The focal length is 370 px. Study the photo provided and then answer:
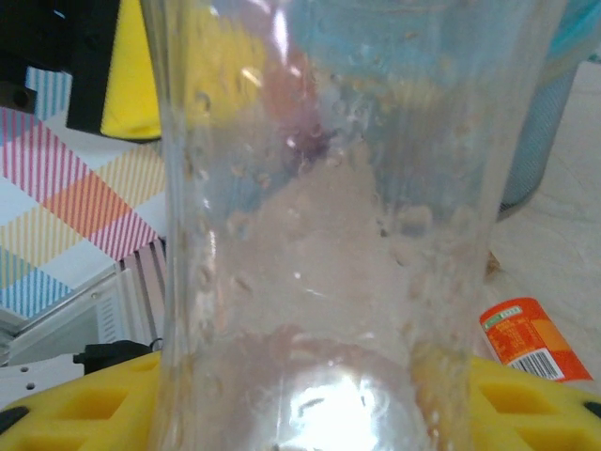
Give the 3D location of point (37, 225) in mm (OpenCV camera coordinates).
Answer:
(-380, -3, 535)

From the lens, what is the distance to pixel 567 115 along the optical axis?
50.4cm

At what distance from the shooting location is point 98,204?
1.828 feet

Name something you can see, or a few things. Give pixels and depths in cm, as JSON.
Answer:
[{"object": "orange-label bottle", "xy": [527, 338], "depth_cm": 30.2}]

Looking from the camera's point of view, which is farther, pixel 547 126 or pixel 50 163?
pixel 50 163

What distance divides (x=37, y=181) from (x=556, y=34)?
0.593m

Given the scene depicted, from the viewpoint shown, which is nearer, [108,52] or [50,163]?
[108,52]

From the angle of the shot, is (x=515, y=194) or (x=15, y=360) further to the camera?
(x=15, y=360)

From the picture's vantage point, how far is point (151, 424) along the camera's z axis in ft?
0.218

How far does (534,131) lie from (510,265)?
0.145 m

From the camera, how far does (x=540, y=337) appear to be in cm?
29.8

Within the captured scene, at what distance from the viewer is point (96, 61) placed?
0.431 feet

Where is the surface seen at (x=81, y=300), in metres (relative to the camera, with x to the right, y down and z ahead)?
(-0.358, 0.122, 0.609)

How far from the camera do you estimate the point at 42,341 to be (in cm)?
58.2

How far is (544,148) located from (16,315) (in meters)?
0.798

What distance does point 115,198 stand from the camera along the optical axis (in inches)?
22.24

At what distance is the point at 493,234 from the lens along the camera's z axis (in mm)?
435

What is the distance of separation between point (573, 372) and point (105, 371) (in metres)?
0.331
